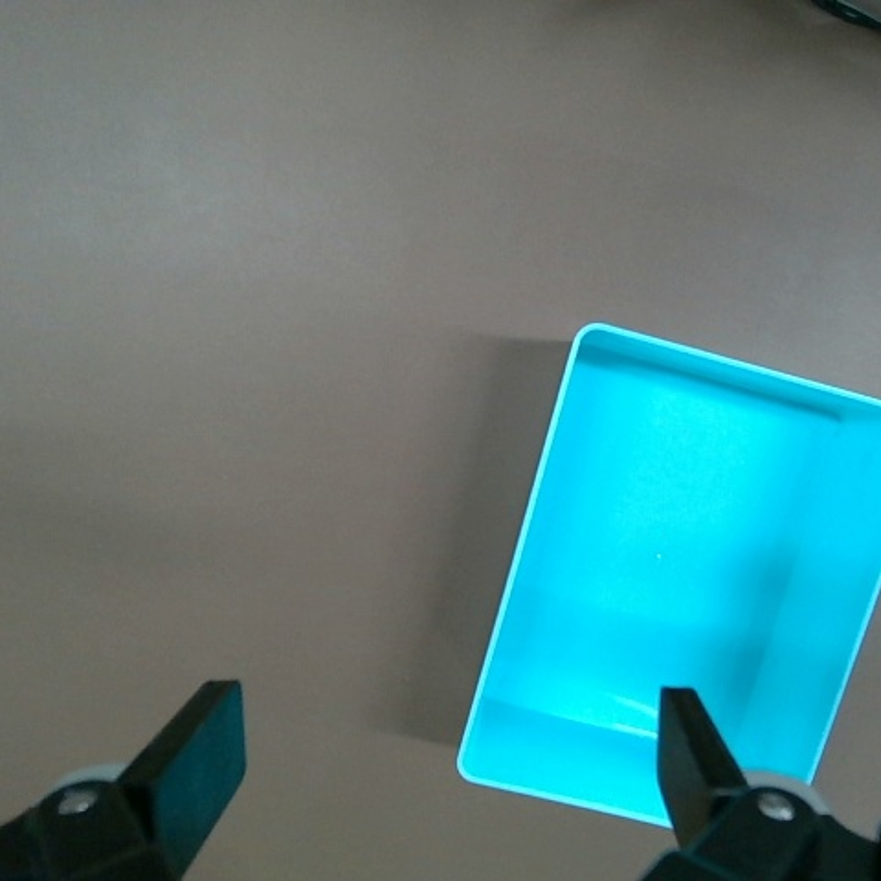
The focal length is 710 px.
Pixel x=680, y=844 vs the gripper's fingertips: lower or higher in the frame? Pixel x=680, y=844 is lower in the frame.
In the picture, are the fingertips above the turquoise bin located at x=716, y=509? No.
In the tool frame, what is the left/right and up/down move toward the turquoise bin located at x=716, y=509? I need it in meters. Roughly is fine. Move the gripper 0.18 meters to the right and 0.04 meters down.
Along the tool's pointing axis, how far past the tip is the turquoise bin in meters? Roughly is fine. Roughly 0.39 meters.
